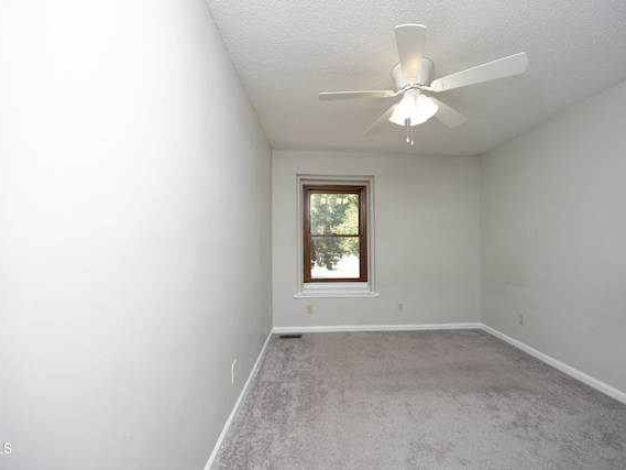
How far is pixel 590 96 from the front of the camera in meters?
1.95

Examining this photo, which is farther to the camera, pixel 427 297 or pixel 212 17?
pixel 427 297

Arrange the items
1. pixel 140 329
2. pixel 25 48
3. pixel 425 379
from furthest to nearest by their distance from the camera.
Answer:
1. pixel 425 379
2. pixel 140 329
3. pixel 25 48

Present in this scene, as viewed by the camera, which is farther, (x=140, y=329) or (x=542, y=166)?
(x=542, y=166)

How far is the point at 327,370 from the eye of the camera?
234cm

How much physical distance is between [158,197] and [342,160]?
109 inches

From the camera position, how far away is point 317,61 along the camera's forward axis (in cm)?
166

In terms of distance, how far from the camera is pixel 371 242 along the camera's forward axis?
3465 millimetres

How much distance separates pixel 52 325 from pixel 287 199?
2.91 m

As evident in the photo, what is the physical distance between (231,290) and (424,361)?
196 cm

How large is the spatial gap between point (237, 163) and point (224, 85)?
464mm

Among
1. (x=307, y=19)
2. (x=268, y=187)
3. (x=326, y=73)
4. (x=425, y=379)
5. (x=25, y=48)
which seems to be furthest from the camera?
(x=268, y=187)

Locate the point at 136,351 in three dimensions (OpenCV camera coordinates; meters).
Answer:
(-0.53, 0.35, 0.83)

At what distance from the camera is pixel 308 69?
5.72ft

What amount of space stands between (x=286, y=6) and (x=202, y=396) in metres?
1.92

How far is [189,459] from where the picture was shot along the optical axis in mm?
1162

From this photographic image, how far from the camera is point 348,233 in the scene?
3.62 metres

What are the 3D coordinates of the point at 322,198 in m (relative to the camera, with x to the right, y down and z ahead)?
(0.16, -0.50, 3.63)

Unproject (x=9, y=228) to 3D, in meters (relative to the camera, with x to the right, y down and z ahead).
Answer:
(-0.53, -0.01, 0.49)

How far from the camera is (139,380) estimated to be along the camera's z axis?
839 millimetres

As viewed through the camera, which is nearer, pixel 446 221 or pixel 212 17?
pixel 212 17

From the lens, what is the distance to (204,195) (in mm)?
1302

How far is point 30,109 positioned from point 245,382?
201 cm
